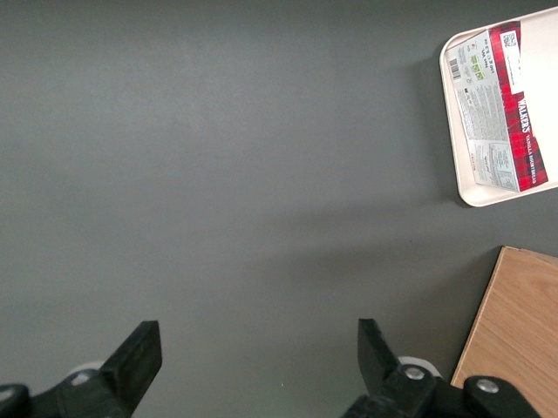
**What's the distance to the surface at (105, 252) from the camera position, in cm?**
55.0 centimetres

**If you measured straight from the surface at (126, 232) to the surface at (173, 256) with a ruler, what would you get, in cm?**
8.3 centimetres

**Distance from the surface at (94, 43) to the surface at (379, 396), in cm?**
57.3 centimetres

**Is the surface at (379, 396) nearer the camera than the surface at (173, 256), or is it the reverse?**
The surface at (379, 396)

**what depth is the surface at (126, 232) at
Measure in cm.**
54.4 centimetres

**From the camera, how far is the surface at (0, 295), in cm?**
55.9 centimetres

